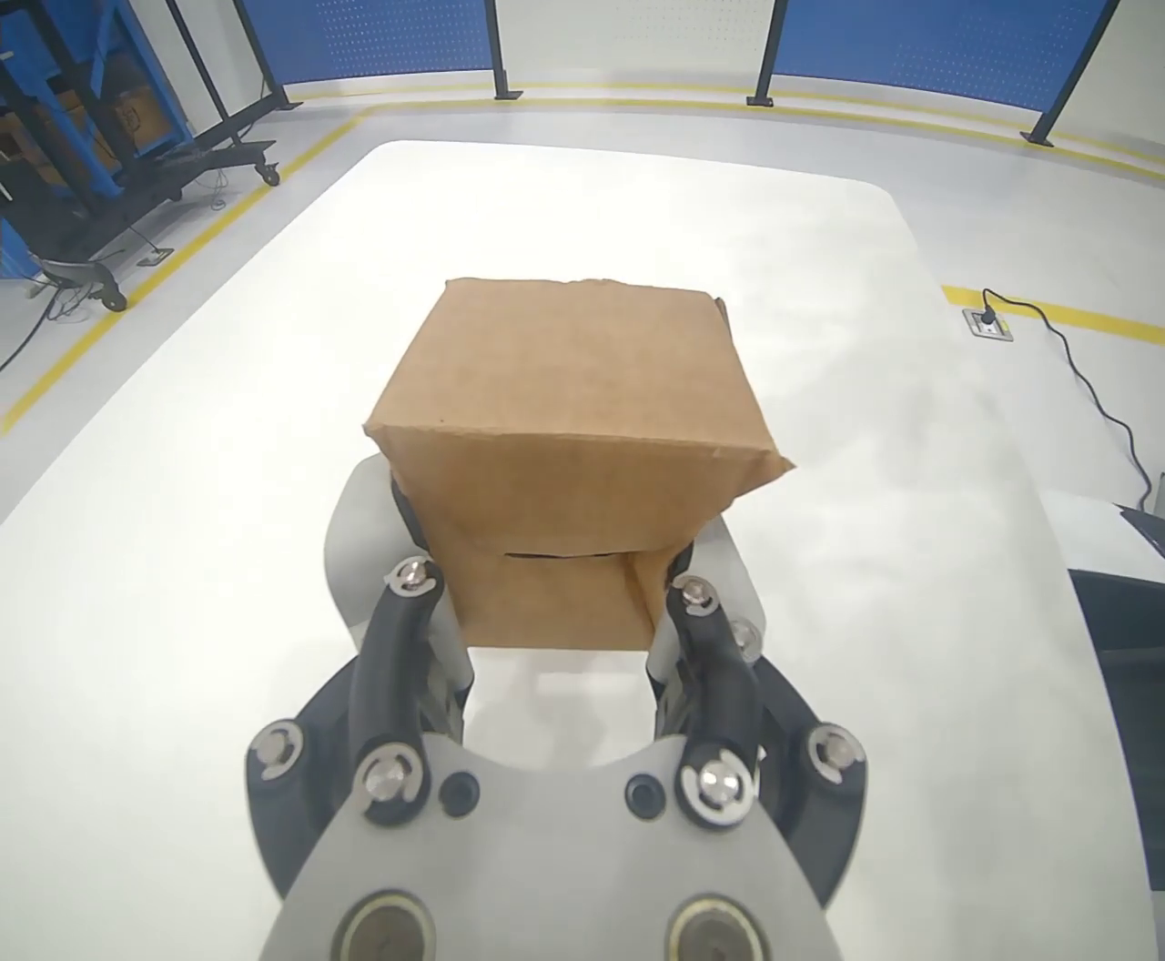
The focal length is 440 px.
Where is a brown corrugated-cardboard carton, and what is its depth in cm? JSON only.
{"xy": [560, 435], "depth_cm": 8.2}
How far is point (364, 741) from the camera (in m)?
0.063
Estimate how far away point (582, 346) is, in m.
0.102
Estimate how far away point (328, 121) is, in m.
2.421
